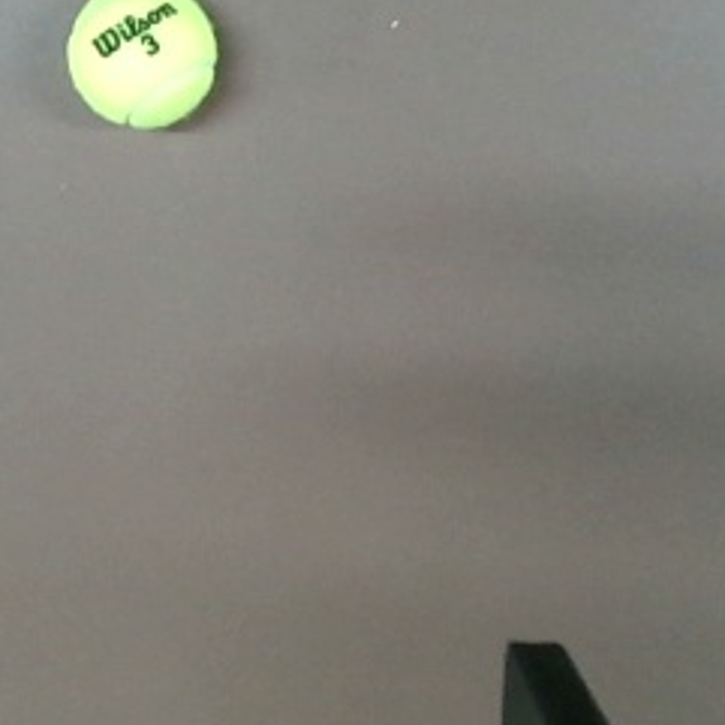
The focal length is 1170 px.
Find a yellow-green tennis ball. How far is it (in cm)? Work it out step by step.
Location: (142, 49)
Edge pixels: (67, 54), (215, 54)
Size in the image = 215 − 67 = 148 px
Physical size ≈ 6.7 cm
Distance = focal length × physical size / size in the image = 1170 × 6.7 / 148 = 53.0 cm
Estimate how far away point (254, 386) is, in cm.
60.5
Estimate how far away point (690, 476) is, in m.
0.61
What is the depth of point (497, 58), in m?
0.57
